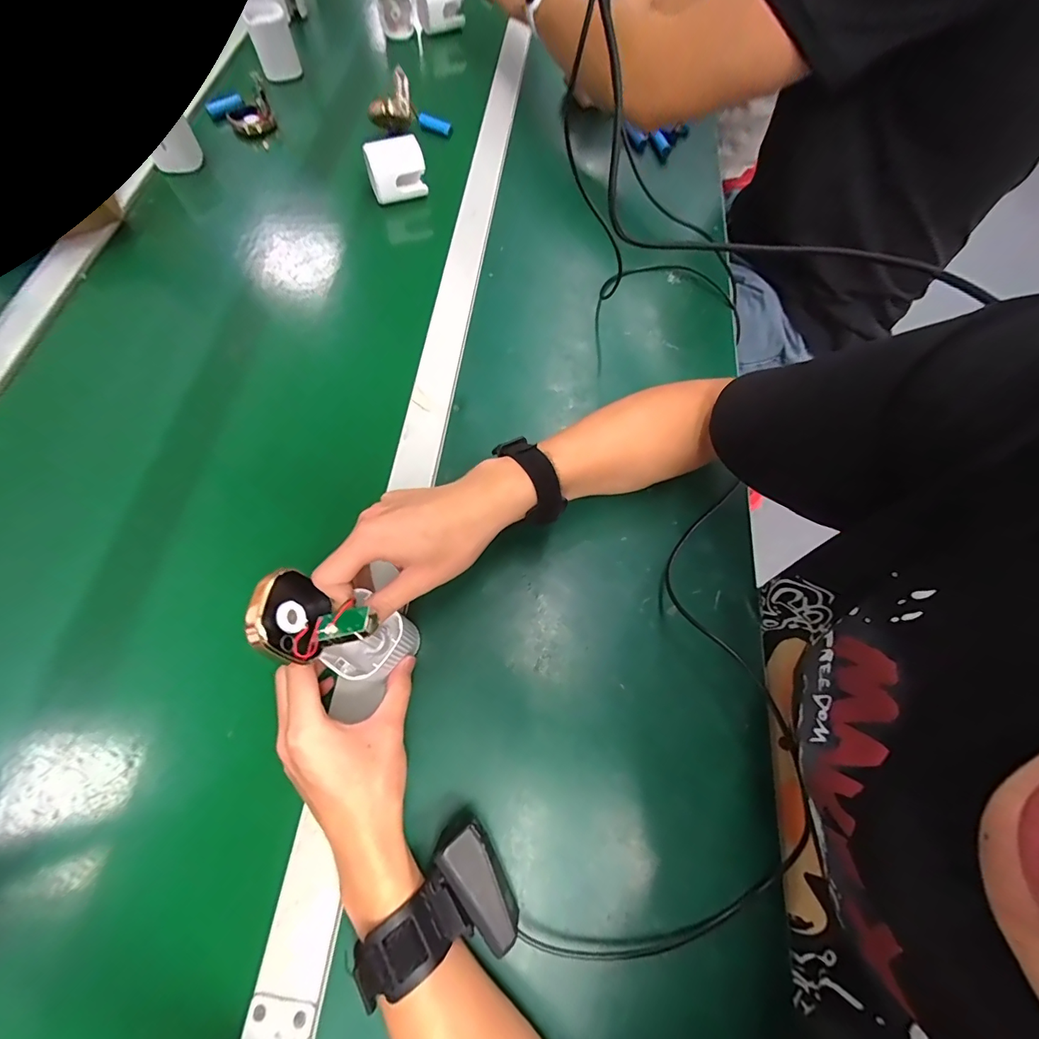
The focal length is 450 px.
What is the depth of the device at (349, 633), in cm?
30.6
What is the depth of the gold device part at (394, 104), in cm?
61.1
